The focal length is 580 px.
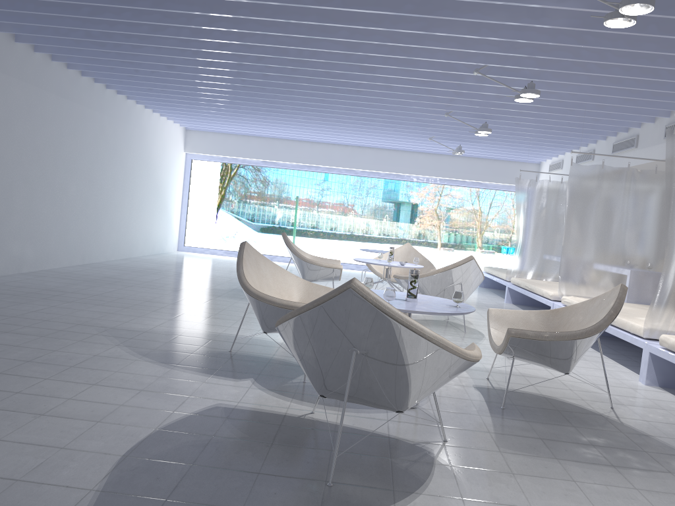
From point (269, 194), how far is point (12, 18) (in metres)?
8.25

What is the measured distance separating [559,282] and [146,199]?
687cm

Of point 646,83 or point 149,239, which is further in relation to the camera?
point 149,239

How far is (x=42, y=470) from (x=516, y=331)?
2.33 meters

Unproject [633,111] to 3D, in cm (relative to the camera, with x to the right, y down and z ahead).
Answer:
(325, -155, 642)

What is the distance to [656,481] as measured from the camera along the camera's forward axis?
248cm

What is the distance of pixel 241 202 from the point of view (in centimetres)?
1348

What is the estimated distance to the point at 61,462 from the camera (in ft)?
6.83

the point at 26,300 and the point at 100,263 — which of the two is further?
the point at 100,263

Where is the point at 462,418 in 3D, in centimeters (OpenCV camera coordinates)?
(65, 86, 304)

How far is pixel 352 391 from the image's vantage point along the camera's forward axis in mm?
2365

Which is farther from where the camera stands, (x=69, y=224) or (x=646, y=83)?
(x=69, y=224)

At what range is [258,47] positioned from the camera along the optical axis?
5.58m

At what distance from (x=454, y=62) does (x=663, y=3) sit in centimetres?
180

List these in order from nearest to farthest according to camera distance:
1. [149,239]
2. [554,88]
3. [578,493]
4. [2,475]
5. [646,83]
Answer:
1. [2,475]
2. [578,493]
3. [646,83]
4. [554,88]
5. [149,239]

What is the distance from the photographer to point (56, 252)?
731 centimetres

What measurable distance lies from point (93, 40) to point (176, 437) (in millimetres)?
4660

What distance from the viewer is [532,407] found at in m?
3.38

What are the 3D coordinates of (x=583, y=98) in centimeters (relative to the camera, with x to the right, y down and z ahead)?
(256, -161, 611)

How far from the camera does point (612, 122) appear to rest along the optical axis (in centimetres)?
712

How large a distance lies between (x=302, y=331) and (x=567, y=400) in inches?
83.4

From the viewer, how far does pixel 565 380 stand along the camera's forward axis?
13.6 feet

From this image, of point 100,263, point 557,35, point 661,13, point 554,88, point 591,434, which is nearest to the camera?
point 591,434
